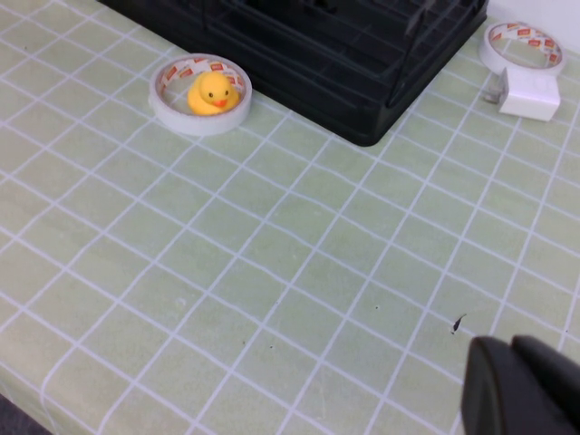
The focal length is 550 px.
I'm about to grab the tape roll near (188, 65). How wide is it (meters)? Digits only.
0.092
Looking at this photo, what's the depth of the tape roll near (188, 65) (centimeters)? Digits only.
53.8
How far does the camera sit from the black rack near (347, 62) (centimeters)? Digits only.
53.3
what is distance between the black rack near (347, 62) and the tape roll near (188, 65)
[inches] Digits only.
6.1
